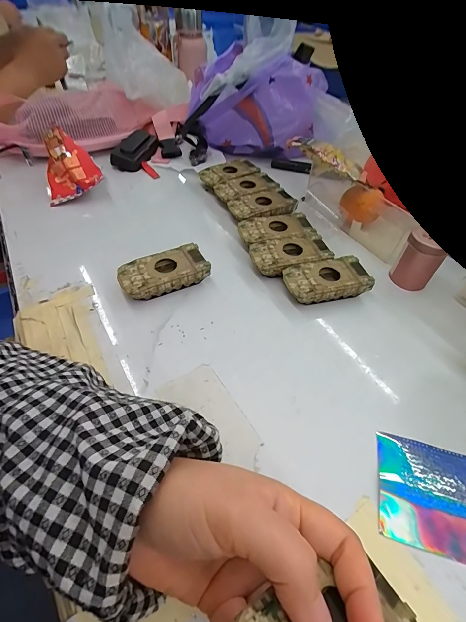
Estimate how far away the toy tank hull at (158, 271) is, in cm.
35.9
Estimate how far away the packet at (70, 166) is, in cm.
46.7
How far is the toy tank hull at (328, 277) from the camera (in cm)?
36.3
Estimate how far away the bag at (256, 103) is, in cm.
54.9
